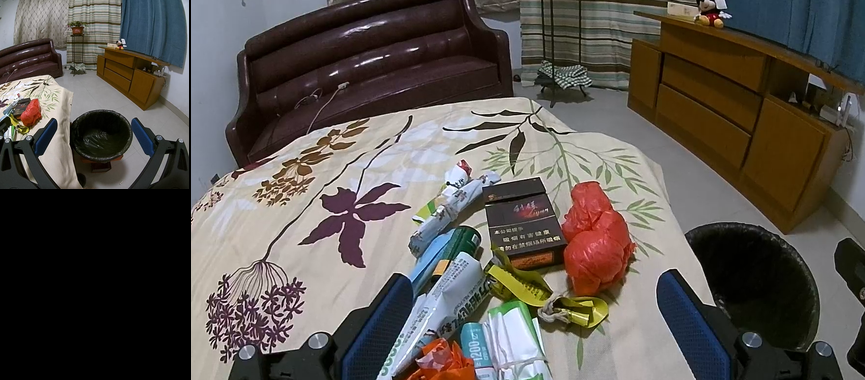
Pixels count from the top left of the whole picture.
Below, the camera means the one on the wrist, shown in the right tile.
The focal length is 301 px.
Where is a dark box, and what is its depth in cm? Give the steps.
Pixel: (524, 227)
Edge pixels: (489, 231), (556, 218)
Size in the image = √((556 - 489)² + (231 - 218)²) = 68 px
Actual size ≈ 5.5 cm
Depth = focal length · actual size / size in the image = 301 · 5.5 / 68 = 24.3 cm
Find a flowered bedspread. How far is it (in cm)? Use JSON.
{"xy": [284, 178], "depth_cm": 34.6}
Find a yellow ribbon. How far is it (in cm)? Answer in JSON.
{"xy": [528, 290], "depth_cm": 19.0}
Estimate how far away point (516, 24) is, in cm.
221.3
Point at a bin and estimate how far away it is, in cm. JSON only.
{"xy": [754, 280], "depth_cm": 38.1}
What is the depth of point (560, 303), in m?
0.18
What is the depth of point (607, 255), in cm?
18.6
